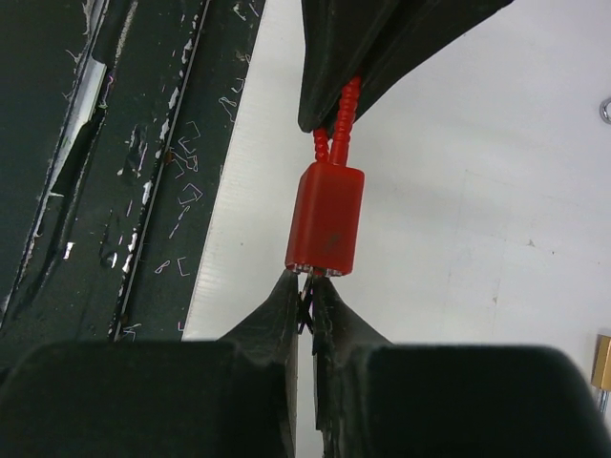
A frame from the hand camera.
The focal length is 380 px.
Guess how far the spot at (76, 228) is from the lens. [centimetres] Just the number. 24.0
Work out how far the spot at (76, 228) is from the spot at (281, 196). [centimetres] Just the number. 13.7
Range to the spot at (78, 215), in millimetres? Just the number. 241
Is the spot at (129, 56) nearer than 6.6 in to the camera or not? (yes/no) no
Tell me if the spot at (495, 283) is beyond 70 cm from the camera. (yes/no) no
